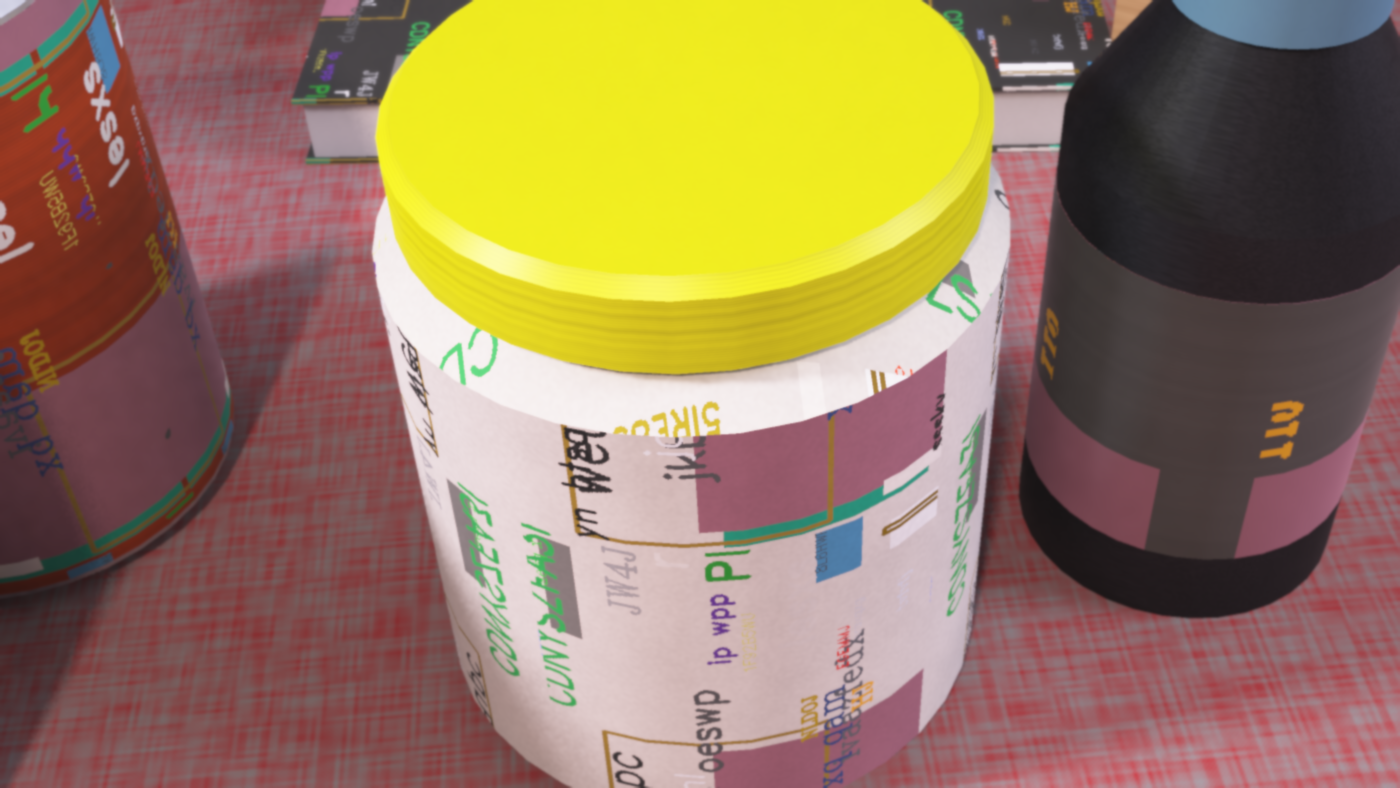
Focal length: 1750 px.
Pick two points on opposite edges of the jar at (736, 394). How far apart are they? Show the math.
True size: about 7.9 cm
Opposite edges: (401, 394), (994, 394)
Size in the image = 994 - 401 = 593 px
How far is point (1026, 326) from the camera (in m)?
0.346
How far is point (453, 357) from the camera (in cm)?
21.5
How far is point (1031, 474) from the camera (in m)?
0.300
